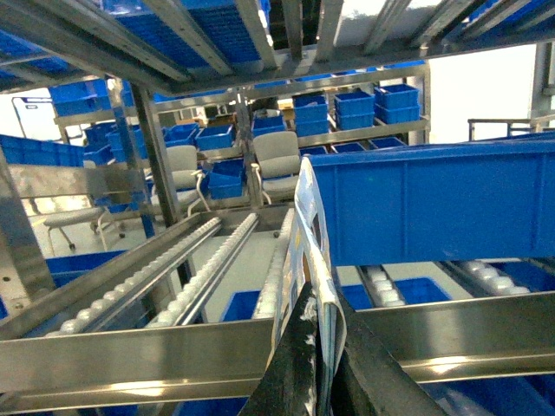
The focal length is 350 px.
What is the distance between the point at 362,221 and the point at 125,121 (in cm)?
86.9

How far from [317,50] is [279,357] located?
110.9cm

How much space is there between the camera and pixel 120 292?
660mm

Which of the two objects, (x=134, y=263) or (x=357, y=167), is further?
(x=134, y=263)

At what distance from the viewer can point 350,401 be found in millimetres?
71

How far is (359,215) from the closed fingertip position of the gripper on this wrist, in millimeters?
450

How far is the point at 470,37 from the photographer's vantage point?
1.083 metres

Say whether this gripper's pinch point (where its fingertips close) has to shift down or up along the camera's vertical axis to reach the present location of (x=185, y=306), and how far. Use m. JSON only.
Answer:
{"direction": "down", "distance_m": 0.130}

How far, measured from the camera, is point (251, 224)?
117.7 centimetres

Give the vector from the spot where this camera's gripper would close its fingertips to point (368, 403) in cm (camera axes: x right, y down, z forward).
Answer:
(0.6, 1.1, -3.8)

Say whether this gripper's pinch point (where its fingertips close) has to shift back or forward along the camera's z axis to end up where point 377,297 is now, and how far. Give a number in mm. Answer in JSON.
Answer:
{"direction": "forward", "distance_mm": 391}

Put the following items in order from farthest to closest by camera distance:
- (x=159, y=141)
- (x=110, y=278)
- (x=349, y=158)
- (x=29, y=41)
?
(x=159, y=141) > (x=110, y=278) > (x=29, y=41) > (x=349, y=158)

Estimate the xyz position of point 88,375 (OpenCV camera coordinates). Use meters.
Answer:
(-0.254, 0.209, 0.450)

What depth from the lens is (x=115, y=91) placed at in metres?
1.054

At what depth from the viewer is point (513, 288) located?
453 mm

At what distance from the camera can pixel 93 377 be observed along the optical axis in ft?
1.476

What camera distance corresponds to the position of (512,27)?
1.068 m

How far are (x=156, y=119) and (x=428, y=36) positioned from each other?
85.8 cm

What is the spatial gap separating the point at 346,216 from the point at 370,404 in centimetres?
48.4

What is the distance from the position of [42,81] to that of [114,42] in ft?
1.528

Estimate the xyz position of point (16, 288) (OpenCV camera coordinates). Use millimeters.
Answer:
(-446, 122, 578)

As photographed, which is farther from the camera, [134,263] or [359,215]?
[134,263]

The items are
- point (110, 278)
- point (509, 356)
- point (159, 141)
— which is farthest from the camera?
point (159, 141)

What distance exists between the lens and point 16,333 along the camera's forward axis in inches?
20.85

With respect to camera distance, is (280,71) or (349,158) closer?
(349,158)

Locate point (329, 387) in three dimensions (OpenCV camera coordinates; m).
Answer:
(0.009, 0.036, 0.072)

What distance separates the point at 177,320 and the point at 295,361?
0.517 m
